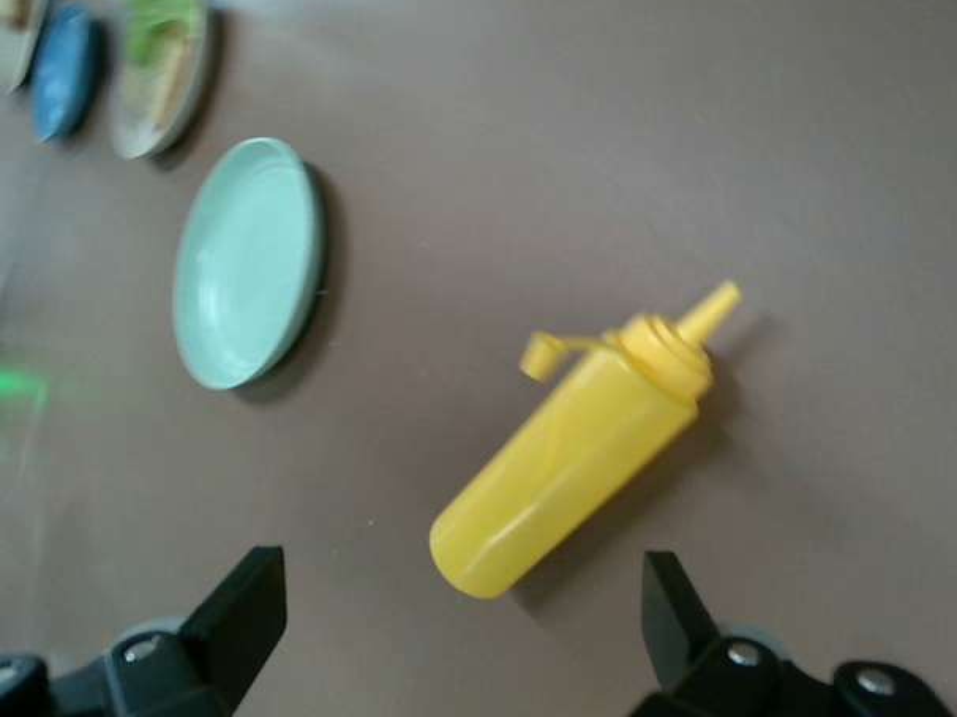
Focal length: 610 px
**Question:** I want a half-size crop that includes the mint green plate at column 250, row 250. Which half do I discard, right or left?
a: left
b: right
**Answer:** b

**Question:** Splitting the image down the middle and listing items per half, on which half's list, right or left, does the mint green plate at column 250, row 250 appear?
a: left
b: right
**Answer:** a

